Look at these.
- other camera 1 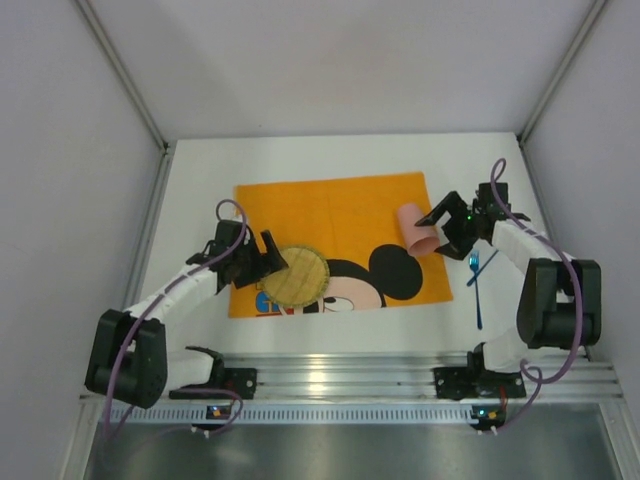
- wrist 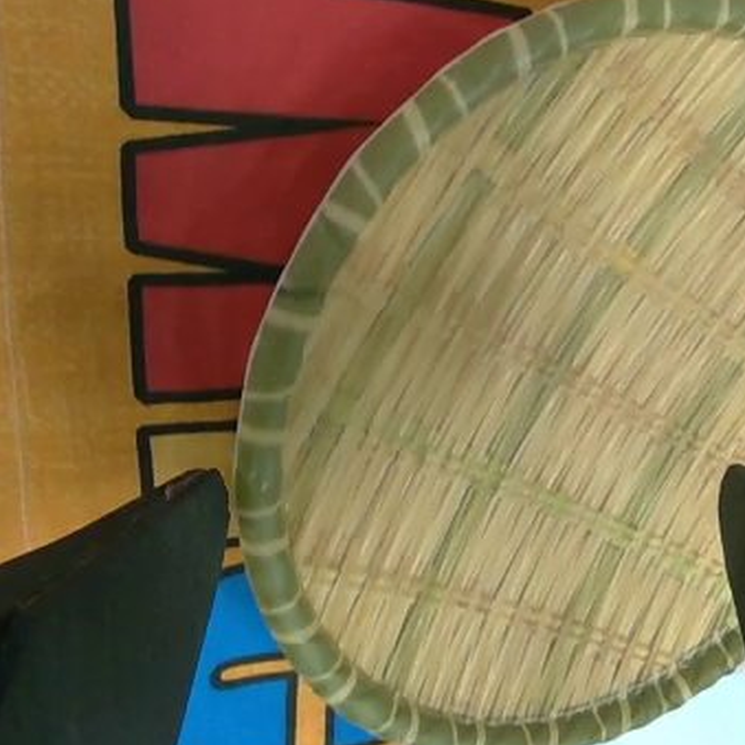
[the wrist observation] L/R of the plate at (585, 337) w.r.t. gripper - Right
